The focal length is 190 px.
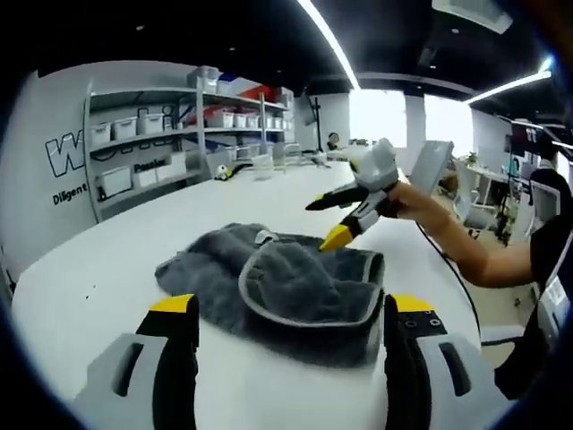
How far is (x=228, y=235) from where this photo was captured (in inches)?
12.50

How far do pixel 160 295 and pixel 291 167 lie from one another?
1.26 m

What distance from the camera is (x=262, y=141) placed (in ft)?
11.25

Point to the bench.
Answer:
[81,279]

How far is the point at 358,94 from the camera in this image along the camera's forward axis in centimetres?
484.4

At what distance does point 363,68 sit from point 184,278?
5842 mm

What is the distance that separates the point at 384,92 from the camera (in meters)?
4.41

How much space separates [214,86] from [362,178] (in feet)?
9.64

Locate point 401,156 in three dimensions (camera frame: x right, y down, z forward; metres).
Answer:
(3.385, -1.760, 4.854)

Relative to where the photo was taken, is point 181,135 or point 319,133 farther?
point 181,135

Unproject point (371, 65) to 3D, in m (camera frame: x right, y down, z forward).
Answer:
(2.185, -3.996, 3.586)

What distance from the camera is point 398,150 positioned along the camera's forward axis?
15.853 feet

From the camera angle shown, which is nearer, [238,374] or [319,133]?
[238,374]

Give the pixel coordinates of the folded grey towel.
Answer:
(278,283)

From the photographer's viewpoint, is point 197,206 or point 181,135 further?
point 181,135

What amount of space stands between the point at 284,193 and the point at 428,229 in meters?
0.56

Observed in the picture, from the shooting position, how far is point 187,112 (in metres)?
2.45

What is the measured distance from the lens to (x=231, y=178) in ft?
3.77

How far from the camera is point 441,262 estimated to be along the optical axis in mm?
262
